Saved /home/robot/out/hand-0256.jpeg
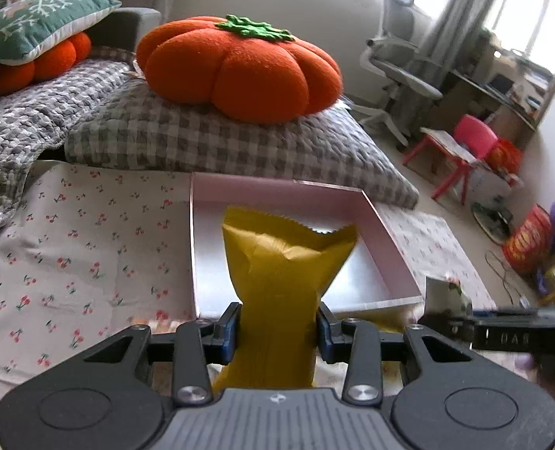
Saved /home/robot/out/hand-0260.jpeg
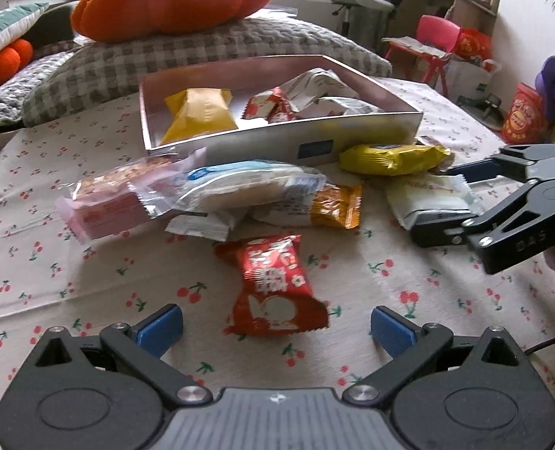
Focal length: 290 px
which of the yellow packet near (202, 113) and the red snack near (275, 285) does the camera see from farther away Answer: The yellow packet.
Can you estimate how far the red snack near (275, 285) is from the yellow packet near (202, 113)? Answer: 16.0 centimeters.
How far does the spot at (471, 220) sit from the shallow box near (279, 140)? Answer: 14.3 centimeters.
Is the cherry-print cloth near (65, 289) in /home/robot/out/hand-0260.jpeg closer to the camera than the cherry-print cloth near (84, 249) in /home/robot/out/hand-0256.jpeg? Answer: Yes.
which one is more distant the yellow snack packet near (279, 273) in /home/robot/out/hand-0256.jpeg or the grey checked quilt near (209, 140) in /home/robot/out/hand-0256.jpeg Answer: The grey checked quilt.
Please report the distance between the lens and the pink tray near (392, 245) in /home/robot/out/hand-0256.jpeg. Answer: 35.9 centimeters.
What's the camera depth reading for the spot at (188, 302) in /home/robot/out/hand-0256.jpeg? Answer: 27.0 centimeters.
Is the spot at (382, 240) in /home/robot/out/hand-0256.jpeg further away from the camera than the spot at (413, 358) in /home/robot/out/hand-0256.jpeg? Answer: Yes.
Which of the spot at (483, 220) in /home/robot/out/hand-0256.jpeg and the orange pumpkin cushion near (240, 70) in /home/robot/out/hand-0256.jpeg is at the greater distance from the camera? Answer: The spot at (483, 220) in /home/robot/out/hand-0256.jpeg.
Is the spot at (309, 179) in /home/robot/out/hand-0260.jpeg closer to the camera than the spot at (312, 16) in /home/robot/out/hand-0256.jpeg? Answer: Yes.
